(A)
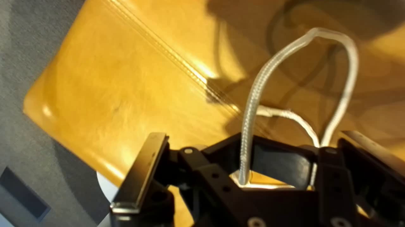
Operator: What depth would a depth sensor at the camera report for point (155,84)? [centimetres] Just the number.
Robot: 29.8
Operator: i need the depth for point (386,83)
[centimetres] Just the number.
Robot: 21.9
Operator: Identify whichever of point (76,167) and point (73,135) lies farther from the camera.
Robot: point (76,167)
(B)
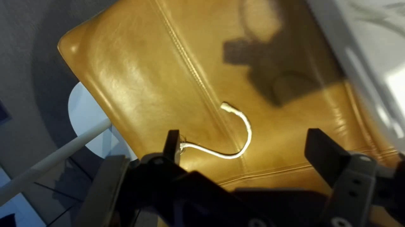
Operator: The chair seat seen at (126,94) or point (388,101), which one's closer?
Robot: point (388,101)
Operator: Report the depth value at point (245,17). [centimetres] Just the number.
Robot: 35.8
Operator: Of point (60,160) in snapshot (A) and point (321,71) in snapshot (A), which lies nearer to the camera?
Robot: point (321,71) in snapshot (A)
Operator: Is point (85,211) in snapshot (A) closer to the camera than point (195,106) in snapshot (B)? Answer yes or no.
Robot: no
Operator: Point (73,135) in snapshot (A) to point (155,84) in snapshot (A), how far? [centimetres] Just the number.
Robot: 15.7
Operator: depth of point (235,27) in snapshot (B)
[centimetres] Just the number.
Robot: 37.0
